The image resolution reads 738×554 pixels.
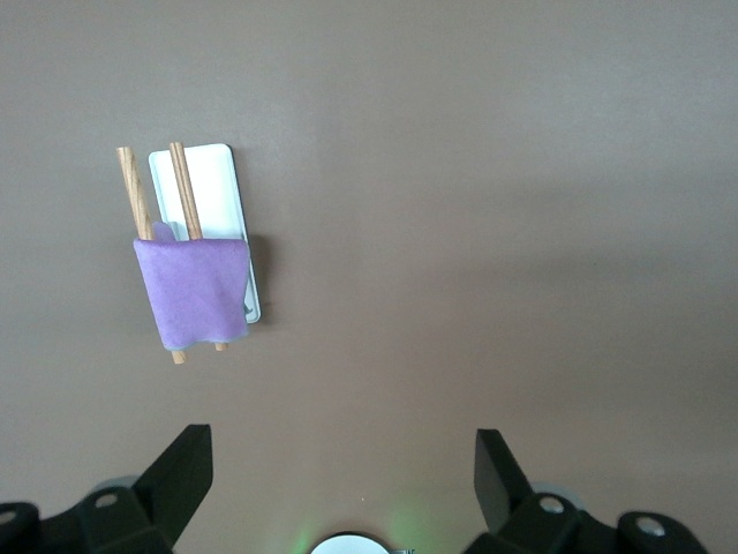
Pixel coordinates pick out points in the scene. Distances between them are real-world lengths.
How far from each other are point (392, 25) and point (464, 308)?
365 mm

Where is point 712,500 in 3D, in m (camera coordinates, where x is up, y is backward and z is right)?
(-0.337, -0.685, 0.524)

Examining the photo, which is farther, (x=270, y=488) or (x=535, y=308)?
(x=270, y=488)

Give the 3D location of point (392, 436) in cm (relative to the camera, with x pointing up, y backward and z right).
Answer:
(-23.2, -66.9, 3.0)

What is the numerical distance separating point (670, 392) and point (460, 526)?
37.6 cm

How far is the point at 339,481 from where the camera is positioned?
2.268 feet

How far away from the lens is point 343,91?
546 mm

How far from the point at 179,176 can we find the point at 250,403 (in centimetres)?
34.6

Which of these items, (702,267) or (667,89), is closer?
(667,89)

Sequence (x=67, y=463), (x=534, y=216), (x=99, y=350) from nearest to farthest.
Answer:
(x=534, y=216), (x=99, y=350), (x=67, y=463)

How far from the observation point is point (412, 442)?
671mm

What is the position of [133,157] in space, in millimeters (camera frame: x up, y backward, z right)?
(126, -449, -242)

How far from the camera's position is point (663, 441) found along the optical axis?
0.660m

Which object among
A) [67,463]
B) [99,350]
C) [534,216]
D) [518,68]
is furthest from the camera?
[67,463]

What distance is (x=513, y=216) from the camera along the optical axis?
0.581 metres

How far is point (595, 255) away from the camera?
59.2cm

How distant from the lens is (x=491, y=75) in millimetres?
538

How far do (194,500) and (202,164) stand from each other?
50.9cm

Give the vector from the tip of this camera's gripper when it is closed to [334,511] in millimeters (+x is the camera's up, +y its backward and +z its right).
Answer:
(-303, -542, -50)

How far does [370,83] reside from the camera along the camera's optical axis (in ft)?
1.781

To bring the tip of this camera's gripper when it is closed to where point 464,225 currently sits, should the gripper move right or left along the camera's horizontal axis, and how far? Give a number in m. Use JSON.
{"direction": "right", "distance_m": 0.130}

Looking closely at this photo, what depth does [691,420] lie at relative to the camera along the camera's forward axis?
2.134 ft

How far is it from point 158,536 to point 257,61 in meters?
0.561

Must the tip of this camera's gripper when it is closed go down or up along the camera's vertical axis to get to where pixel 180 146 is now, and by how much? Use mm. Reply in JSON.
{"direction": "up", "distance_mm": 206}

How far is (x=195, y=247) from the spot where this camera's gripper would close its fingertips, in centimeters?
38.4

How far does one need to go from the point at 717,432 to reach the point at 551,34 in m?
0.609

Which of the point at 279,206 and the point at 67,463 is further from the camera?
the point at 67,463
